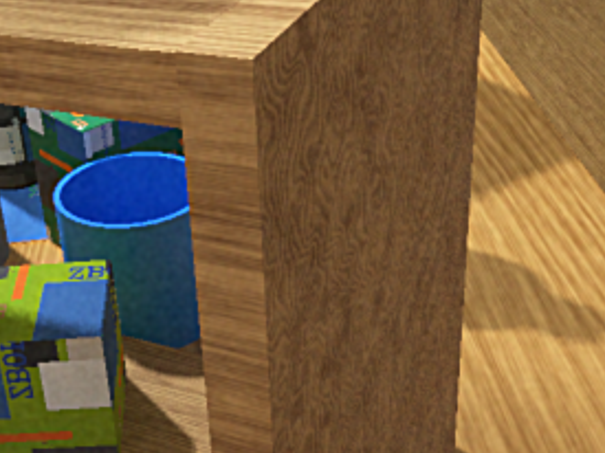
Is the separation between the surface at [291, 7] and the camera under 31 cm? Answer: Yes
is the surface at [544, 82] more distant from the lens than the surface at [410, 152] Answer: Yes
Give me the depth of the surface at [181, 42]. Answer in cm. Answer: 21.7
Camera-to-surface at [196, 434] range, in cm? Answer: 48.8
The surface at [260, 236] vs the surface at [511, 89]: is the first one nearer the camera? Answer: Yes
